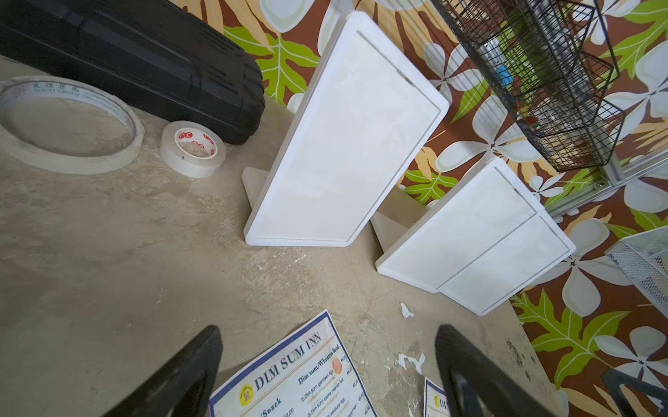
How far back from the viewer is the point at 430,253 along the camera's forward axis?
1.194 feet

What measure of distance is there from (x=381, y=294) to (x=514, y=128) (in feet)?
1.706

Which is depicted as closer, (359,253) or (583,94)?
(359,253)

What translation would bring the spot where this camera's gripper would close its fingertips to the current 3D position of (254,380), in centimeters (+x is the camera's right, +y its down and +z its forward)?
(-6.5, 8.4, 9.7)

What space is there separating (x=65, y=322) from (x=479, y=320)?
2.084 feet

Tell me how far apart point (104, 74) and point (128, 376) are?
9.51 inches

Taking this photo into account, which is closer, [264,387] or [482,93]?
[264,387]

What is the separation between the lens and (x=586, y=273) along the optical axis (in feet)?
2.154

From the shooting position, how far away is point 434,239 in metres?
0.344

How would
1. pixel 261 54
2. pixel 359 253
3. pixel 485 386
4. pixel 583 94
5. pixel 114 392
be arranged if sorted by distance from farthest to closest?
1. pixel 583 94
2. pixel 261 54
3. pixel 359 253
4. pixel 114 392
5. pixel 485 386

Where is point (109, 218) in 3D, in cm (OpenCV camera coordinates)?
(-18.0, 0.9, 18.8)

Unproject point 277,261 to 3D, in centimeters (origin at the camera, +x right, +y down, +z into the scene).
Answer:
(-6.2, 5.9, 26.7)

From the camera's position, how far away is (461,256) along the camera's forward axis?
0.387 m

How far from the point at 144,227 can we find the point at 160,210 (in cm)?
2.0

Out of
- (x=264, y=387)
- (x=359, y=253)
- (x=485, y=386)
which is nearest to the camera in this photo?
(x=485, y=386)

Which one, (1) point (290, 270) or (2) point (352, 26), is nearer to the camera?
(2) point (352, 26)

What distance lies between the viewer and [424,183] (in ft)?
2.230

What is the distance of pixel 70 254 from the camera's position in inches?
6.42

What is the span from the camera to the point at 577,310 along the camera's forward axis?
0.641 m

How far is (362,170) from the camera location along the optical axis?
0.858ft

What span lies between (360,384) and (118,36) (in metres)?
0.391

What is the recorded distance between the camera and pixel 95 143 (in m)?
0.211

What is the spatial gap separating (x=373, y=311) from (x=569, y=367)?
69.2 cm

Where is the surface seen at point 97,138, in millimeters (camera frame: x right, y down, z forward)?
(-215, -58, 213)

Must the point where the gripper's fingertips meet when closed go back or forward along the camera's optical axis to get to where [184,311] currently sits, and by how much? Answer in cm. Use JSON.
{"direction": "forward", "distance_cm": 9.2}

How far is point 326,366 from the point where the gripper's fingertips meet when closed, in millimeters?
175

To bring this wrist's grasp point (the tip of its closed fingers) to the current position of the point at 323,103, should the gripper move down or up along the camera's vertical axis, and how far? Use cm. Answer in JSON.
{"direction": "up", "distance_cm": 13.4}
